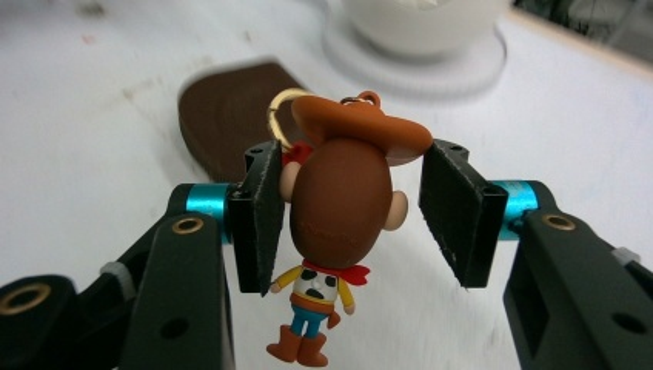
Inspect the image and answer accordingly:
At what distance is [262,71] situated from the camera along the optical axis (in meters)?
0.233

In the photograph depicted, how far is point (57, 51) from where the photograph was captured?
0.281 metres

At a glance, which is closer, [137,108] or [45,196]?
[45,196]

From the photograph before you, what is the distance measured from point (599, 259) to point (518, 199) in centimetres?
2.3

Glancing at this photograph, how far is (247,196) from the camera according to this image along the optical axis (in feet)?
0.265

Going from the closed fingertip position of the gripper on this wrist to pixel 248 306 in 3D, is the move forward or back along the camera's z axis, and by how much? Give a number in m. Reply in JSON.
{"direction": "forward", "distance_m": 0.048}

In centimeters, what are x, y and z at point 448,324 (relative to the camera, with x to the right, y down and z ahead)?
(5.9, 6.7, 16.0)

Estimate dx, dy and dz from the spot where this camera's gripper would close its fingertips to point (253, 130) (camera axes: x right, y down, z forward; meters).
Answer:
(-0.052, -0.039, 0.087)

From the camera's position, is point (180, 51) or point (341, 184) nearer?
point (341, 184)

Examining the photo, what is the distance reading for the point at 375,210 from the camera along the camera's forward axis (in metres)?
0.093

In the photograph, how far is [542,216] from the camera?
2.92 inches

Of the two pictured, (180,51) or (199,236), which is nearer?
(199,236)

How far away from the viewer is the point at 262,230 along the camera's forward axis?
0.084m

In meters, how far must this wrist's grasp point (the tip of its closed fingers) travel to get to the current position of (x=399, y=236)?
0.085

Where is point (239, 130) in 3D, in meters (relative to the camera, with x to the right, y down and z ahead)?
(-0.051, -0.032, 0.198)

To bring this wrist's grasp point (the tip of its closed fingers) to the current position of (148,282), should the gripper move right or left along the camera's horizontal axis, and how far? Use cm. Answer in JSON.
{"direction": "left", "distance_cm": 3.9}

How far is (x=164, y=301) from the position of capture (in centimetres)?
5.3

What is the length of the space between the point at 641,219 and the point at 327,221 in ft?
0.730

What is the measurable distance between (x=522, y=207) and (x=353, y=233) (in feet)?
0.139

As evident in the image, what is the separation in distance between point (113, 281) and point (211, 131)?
14.1 centimetres

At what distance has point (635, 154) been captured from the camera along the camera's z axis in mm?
238

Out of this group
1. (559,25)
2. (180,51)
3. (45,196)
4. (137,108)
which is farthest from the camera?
(559,25)

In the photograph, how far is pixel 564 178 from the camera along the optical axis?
221 millimetres

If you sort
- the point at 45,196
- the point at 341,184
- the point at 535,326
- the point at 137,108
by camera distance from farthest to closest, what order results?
1. the point at 137,108
2. the point at 45,196
3. the point at 341,184
4. the point at 535,326

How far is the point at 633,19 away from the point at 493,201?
1908 millimetres

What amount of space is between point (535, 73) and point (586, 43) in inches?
3.72

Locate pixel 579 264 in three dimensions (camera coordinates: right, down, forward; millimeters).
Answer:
(46, 14, 60)
